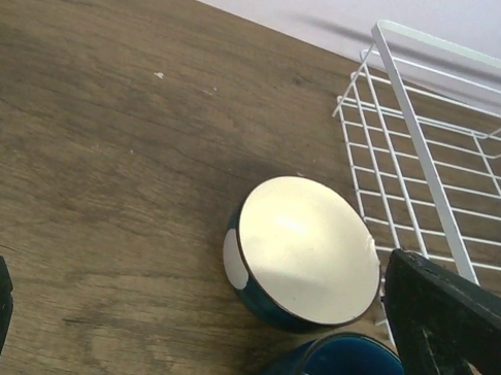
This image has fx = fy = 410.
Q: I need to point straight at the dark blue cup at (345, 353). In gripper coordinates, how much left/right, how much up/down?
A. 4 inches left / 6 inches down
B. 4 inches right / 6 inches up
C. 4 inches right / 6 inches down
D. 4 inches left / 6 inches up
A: C
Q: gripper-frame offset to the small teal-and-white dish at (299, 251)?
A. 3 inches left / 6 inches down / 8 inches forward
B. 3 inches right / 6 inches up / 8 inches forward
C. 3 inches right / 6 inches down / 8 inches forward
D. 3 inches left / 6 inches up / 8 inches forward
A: C
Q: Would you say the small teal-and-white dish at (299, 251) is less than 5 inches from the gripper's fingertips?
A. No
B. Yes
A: A
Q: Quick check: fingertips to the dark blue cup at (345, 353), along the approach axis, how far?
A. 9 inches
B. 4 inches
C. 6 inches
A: B
